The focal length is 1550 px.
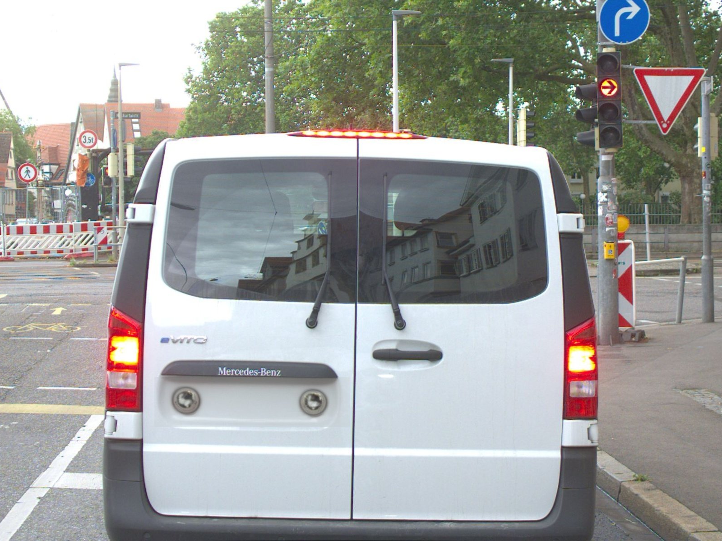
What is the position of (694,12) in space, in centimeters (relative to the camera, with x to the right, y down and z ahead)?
(1059, -813, 4928)

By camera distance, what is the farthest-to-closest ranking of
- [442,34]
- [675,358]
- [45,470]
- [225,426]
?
[442,34]
[675,358]
[45,470]
[225,426]

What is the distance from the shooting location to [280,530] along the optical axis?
17.9ft

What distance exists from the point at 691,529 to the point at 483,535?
7.85ft

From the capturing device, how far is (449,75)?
49.8 metres

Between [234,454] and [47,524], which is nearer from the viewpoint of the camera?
[234,454]

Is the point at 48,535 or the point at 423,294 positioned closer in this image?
the point at 423,294

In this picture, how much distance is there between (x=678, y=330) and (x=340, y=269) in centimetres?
1537

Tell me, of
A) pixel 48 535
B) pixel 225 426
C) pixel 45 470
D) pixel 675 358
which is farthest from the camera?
pixel 675 358

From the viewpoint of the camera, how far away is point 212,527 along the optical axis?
545 centimetres

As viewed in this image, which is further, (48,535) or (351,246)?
(48,535)

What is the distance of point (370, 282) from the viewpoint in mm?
5460

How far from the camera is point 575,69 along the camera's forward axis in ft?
160

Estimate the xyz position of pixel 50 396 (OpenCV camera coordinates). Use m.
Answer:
(-2.57, 1.04, 12.75)

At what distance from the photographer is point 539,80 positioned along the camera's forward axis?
48.8 metres

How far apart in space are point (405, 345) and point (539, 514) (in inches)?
30.7

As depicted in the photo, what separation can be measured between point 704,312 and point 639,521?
16092mm

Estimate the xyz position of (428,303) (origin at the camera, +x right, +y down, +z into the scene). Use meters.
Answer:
(0.24, 0.11, 5.40)

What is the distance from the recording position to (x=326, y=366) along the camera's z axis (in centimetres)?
544

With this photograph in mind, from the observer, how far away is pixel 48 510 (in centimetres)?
819

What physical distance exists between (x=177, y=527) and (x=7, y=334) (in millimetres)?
13700

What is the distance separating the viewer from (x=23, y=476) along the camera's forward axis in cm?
917

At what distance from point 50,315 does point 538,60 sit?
3029cm
